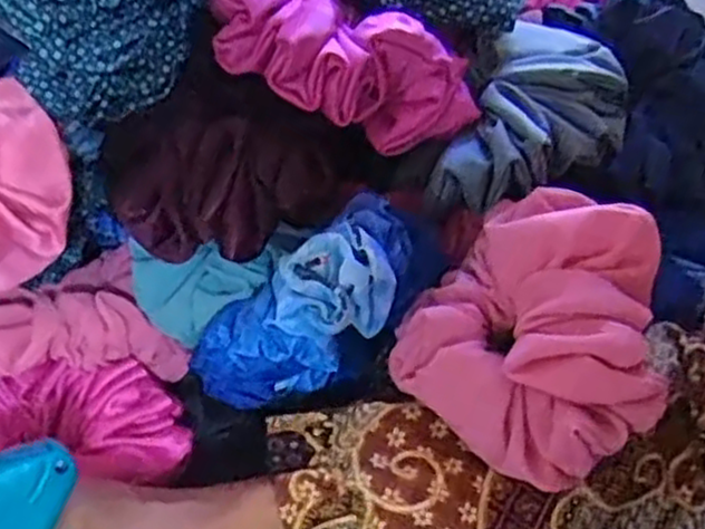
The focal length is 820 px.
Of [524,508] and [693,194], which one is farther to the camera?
[693,194]

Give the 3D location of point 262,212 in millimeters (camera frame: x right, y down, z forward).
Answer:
(-41, -23, 368)

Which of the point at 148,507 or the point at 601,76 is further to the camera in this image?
the point at 601,76

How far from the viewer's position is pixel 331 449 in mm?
348

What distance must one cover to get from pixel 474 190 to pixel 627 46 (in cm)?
13.2

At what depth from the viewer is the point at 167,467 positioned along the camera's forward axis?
15.05 inches

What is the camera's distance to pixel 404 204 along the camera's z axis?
0.421 metres

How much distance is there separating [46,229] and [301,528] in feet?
0.548

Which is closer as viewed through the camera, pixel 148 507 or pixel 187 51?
pixel 148 507

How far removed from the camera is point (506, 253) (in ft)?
1.123

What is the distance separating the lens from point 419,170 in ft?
1.334

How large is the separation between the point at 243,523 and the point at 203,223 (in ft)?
0.425

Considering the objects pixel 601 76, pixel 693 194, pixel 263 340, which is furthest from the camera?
pixel 693 194

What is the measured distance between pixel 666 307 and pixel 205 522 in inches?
9.84

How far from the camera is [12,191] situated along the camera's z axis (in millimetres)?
354

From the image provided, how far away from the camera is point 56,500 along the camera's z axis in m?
0.304

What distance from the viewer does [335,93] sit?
35.2 cm

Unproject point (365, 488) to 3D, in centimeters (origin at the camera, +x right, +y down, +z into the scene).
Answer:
(0.5, 9.1, 33.4)

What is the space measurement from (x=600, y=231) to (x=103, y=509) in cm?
22.4

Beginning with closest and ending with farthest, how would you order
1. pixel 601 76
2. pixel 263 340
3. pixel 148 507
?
pixel 148 507, pixel 263 340, pixel 601 76

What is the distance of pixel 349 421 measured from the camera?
0.360 m

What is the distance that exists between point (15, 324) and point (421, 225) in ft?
0.662

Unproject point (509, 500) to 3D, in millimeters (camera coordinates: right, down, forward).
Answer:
(65, 97, 338)
